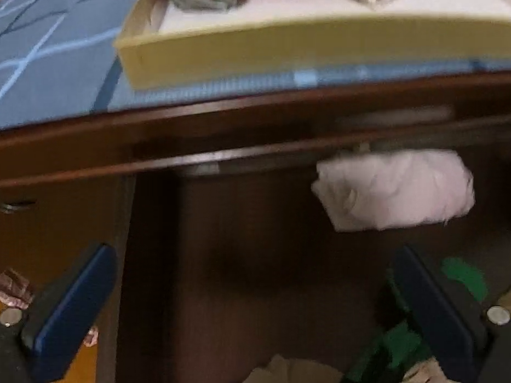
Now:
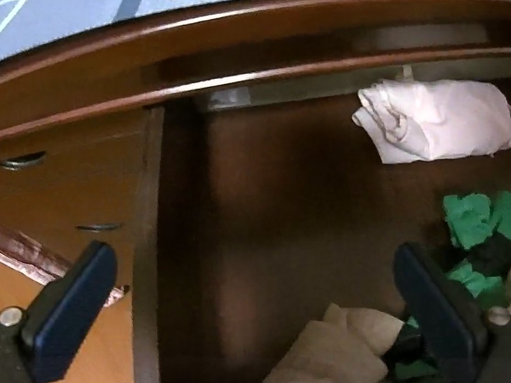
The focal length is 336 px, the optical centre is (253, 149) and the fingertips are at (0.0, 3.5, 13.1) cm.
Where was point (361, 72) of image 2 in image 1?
[317, 149]
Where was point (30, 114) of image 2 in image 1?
[23, 171]
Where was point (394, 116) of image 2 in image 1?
[346, 188]
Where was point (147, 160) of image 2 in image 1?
[119, 219]
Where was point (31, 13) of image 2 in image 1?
[27, 84]
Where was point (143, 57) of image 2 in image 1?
[115, 140]
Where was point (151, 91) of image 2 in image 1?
[124, 163]
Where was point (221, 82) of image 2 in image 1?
[183, 161]
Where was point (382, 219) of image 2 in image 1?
[330, 281]
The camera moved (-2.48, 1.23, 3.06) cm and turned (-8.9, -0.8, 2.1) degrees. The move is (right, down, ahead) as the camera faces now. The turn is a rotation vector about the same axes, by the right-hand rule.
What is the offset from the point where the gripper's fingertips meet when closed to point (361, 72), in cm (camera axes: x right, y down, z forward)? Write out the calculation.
In image 1: (317, 149)
Lens distortion: too large to triangulate
Depth ≈ 25.4 cm
Right of the camera ≈ 8.7 cm
Down from the camera ≈ -6.2 cm
Offset = (right, down, depth) - fingertips = (8.7, -6.2, 25.4) - (0.0, 3.5, 13.1) = (8.7, -9.7, 12.3) cm
Would the fingertips close on that exact spot? no
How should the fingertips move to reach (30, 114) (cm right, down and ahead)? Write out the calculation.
In image 1: (23, 171)
Lens distortion: too large to triangulate
Depth ≈ 16.7 cm
Right of the camera ≈ -13.3 cm
Down from the camera ≈ -2.1 cm
Offset = (right, down, depth) - fingertips = (-13.3, -2.1, 16.7) - (0.0, 3.5, 13.1) = (-13.3, -5.6, 3.6) cm
Would the fingertips close on that exact spot? no
